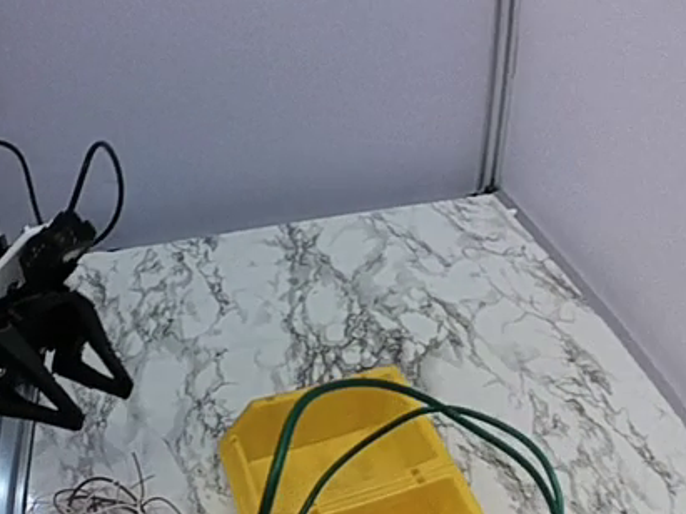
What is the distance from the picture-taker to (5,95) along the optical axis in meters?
0.697

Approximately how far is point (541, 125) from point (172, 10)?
1.849ft

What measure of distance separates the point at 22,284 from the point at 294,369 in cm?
33.8

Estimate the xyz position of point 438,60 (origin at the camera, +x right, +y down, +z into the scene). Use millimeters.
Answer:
(156, -308, 872)

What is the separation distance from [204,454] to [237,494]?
0.082 meters

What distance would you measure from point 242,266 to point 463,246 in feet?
1.044

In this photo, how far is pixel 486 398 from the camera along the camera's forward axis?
603mm

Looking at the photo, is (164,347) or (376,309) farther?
(376,309)

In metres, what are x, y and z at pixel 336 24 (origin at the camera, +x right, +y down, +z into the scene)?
(-0.002, -0.337, 0.793)

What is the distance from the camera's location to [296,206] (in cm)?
94.6

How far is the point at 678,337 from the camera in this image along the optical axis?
608mm

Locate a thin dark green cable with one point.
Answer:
(491, 438)

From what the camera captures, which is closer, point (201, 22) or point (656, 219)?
point (656, 219)

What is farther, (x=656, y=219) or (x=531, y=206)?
(x=531, y=206)

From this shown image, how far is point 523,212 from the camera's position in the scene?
92.1 cm

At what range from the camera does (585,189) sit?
762 millimetres

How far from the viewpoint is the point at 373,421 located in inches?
21.99

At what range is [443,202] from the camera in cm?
93.3
